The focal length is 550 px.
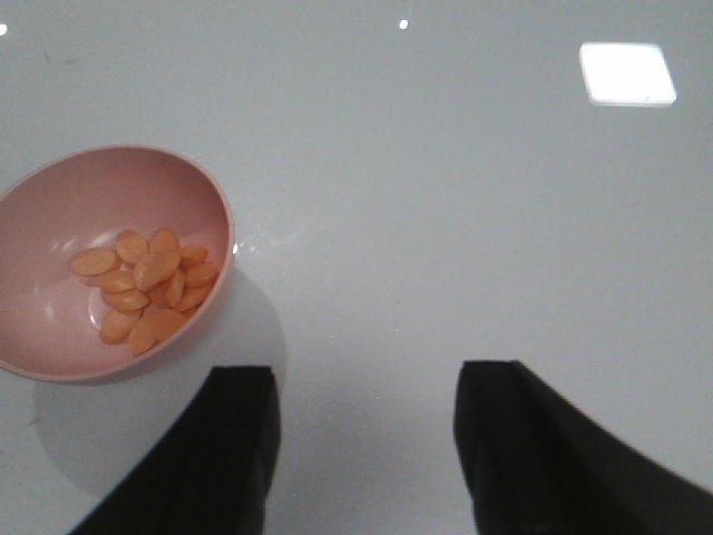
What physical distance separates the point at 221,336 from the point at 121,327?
0.053 meters

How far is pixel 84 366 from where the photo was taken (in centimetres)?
28.6

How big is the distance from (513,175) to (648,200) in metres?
0.087

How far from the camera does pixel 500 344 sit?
0.307m

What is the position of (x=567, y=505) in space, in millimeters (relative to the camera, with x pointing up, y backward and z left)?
(-33, -73, -28)

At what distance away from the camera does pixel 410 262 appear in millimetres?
335

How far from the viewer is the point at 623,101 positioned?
0.402m

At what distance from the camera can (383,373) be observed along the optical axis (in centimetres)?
30.0

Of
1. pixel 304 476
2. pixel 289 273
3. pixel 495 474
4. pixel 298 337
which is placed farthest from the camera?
pixel 289 273

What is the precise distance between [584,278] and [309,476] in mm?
194

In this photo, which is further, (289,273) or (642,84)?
(642,84)

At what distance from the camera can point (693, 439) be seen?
11.06 inches

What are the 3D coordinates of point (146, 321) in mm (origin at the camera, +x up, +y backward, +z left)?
(-37, -301, 113)

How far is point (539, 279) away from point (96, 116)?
325 mm

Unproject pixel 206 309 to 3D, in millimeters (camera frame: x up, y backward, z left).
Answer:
(-26, -257, 69)

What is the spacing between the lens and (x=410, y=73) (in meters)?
0.420

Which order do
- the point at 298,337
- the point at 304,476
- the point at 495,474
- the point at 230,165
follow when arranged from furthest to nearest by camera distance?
the point at 230,165, the point at 298,337, the point at 304,476, the point at 495,474

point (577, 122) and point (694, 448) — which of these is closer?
point (694, 448)

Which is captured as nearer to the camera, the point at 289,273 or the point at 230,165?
the point at 289,273

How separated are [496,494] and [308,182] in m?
0.303

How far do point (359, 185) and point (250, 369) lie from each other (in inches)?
10.60

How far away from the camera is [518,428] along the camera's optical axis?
8.7 centimetres

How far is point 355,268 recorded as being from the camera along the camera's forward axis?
0.333m
